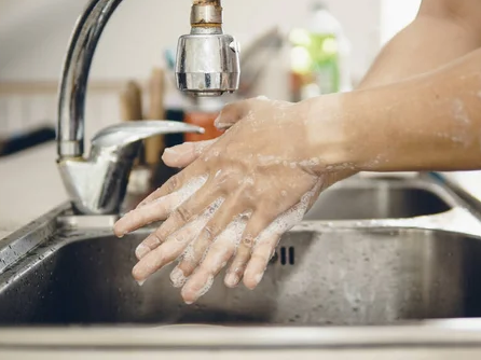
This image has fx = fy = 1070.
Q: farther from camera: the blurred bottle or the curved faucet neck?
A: The blurred bottle.
